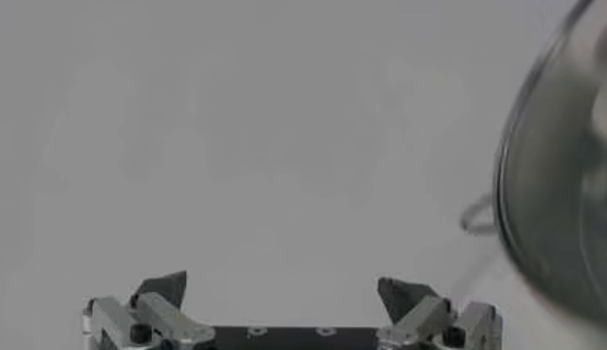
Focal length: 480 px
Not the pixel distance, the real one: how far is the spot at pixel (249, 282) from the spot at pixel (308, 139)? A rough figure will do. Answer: 16 cm.
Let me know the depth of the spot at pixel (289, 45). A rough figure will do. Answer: 45 cm.
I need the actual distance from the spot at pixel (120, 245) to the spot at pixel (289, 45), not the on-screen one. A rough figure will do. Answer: 26 cm.
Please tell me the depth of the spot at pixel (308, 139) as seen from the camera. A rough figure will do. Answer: 47 cm.
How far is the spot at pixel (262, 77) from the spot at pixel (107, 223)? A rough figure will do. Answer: 21 cm.
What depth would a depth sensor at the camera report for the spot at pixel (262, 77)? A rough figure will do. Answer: 45 cm.
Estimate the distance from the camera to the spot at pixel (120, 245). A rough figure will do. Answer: 46 cm.
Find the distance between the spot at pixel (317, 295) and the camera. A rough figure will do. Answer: 50 cm.
